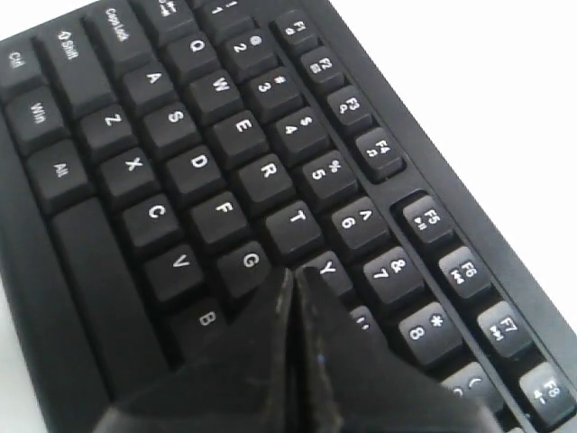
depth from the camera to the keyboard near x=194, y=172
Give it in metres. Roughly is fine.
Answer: Approx. 0.14 metres.
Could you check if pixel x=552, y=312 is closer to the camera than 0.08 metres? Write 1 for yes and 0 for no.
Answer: 0
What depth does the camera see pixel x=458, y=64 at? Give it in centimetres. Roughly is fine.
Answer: Approx. 19 centimetres.
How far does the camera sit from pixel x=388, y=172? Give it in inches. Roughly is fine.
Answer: Approx. 6 inches.
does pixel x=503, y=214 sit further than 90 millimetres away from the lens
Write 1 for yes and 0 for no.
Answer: 1
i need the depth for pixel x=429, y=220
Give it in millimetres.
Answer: Approx. 139 millimetres.
